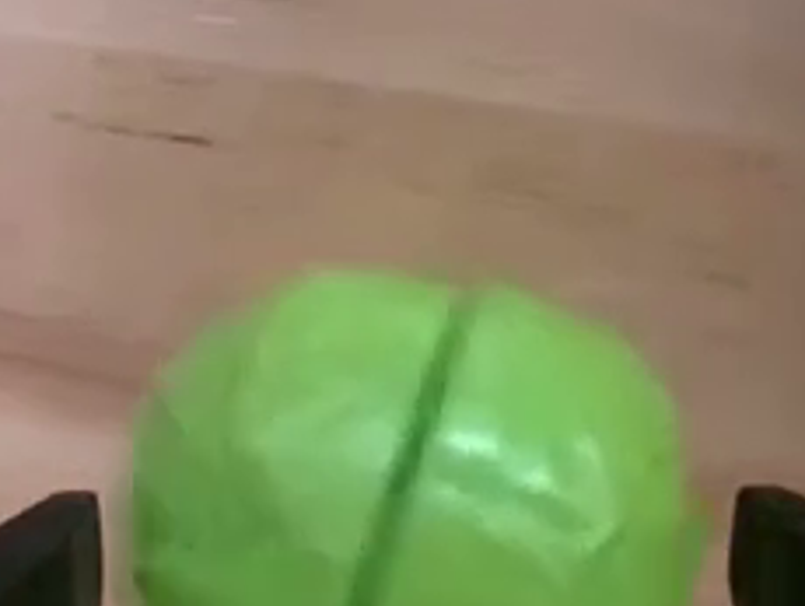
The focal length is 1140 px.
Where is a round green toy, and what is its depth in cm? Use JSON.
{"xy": [404, 534], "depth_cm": 8.6}
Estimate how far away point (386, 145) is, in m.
0.116
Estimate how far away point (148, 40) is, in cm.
11.6
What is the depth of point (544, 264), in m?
0.118
